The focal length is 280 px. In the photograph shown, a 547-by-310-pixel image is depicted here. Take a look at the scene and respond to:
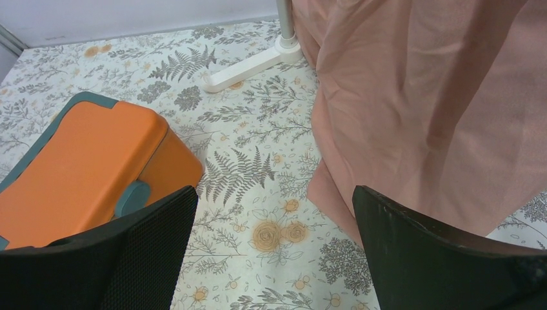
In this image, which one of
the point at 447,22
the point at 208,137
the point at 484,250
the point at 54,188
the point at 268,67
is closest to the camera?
the point at 484,250

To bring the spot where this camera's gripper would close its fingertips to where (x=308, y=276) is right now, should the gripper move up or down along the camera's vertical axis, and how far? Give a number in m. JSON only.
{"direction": "down", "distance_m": 0.135}

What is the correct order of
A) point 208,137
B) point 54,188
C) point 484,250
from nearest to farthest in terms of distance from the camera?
point 484,250 → point 54,188 → point 208,137

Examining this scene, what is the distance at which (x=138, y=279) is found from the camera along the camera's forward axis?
0.089 metres

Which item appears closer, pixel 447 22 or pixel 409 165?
pixel 447 22

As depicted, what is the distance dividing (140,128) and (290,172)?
0.218 m

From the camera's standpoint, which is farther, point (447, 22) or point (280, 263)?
point (280, 263)

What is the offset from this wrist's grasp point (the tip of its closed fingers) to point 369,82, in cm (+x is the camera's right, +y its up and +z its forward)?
(7.6, 7.8, 7.3)

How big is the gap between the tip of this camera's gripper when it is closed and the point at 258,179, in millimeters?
291

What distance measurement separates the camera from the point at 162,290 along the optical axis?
10.7cm

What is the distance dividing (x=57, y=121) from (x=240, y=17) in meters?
0.437

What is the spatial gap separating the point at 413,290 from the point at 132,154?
0.310m

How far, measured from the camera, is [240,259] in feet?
1.272

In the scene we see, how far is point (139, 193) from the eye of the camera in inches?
12.62

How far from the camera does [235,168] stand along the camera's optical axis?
455mm

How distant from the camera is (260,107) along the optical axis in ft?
1.650

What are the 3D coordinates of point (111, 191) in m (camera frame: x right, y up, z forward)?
(-0.178, -0.036, 0.299)

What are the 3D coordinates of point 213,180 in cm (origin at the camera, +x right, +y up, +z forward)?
(-10.1, -3.6, 45.3)

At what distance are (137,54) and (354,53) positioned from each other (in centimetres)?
59.9

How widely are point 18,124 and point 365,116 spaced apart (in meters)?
0.749

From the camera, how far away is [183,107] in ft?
1.775

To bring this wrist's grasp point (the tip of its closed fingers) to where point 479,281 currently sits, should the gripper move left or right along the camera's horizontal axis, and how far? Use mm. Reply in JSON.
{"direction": "right", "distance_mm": 44}

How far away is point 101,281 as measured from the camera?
0.070 metres

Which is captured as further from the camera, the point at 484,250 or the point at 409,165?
the point at 409,165

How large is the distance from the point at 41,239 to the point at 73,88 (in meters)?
0.484

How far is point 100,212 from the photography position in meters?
0.293

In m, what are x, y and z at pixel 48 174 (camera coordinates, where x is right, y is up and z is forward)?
(-0.264, -0.019, 0.319)
